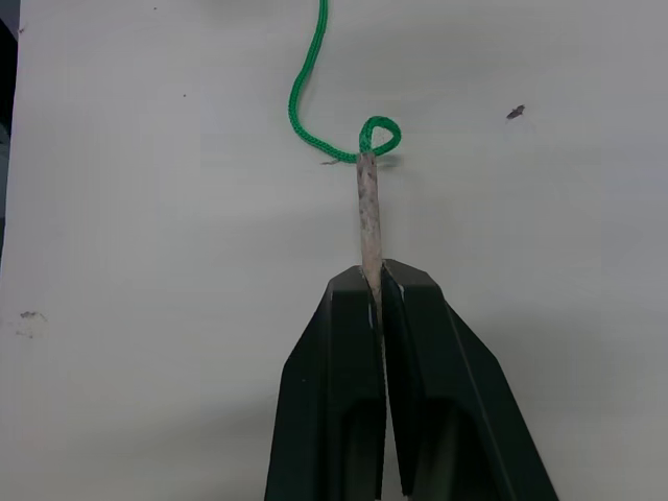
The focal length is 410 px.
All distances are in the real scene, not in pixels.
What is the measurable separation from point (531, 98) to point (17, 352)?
6.62 inches

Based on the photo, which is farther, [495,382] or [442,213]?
[442,213]

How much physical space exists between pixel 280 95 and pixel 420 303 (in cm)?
8.9

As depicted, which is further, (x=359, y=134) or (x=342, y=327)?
(x=359, y=134)

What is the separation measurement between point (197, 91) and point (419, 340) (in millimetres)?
111

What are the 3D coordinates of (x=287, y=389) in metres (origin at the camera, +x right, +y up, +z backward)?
(-0.007, -0.023, -0.065)

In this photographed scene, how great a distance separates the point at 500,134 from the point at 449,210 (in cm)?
3.1

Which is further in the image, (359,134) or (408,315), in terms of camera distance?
(359,134)

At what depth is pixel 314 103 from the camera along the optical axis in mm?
128

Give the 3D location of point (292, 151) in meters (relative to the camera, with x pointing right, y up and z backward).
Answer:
(-0.013, 0.029, -0.124)

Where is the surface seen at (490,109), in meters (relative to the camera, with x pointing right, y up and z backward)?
(0.048, 0.042, -0.124)

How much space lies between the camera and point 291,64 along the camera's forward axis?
5.33 inches

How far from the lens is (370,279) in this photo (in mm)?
89

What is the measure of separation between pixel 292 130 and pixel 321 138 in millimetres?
10

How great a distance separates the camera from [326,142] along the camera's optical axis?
0.404 ft

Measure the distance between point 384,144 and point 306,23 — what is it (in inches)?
2.28

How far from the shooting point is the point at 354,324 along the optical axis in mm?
68

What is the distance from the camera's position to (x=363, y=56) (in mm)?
131

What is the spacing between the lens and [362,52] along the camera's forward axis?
0.132 metres

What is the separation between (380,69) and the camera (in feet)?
0.427

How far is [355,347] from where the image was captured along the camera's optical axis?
0.065 metres
